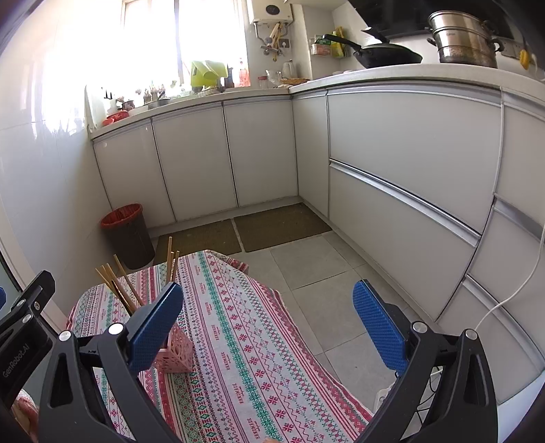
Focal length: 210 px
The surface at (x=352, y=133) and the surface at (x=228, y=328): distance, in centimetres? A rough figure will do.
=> Around 75 centimetres, point to point.
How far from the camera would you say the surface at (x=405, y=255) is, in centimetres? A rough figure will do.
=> Looks like 59 centimetres.
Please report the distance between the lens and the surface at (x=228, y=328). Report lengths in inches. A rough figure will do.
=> The camera is 15 inches from the surface at (x=228, y=328).
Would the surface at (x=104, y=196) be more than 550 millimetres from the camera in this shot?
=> yep
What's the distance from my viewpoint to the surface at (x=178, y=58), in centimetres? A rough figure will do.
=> The surface at (x=178, y=58) sits about 123 centimetres away.
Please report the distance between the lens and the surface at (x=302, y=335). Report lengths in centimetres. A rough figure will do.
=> Maybe 62 centimetres.
